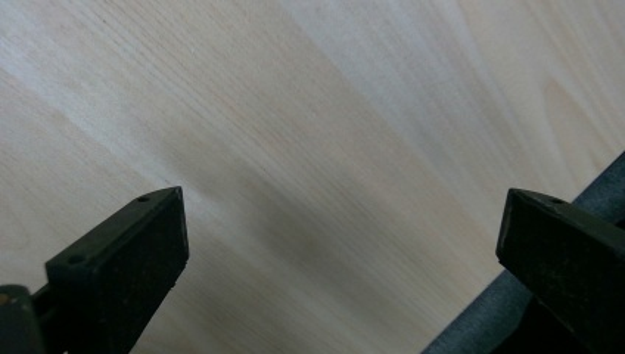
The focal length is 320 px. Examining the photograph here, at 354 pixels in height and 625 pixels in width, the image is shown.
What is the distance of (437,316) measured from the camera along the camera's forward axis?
16.7cm

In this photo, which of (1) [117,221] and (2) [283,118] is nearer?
(1) [117,221]

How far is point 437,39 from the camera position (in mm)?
128

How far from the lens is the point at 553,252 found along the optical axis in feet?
0.230

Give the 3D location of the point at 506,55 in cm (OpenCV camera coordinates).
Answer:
(8.2, -5.1, 13.5)

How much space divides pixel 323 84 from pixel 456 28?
0.192 feet

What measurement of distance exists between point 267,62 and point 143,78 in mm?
44

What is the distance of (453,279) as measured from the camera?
0.162 meters

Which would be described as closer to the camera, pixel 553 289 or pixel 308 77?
pixel 553 289

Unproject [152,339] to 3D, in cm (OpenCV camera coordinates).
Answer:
(-7.1, 7.3, 14.2)

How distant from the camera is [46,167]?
0.116 meters

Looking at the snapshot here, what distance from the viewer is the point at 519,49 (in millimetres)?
135

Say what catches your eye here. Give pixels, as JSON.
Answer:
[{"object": "grey floor", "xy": [610, 183]}]

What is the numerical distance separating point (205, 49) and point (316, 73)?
0.041 metres

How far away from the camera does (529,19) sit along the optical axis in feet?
0.434

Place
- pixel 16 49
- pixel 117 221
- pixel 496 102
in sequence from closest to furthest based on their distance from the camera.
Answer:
pixel 117 221
pixel 16 49
pixel 496 102

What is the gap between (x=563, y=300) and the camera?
0.222ft

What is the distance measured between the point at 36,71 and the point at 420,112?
14.2cm
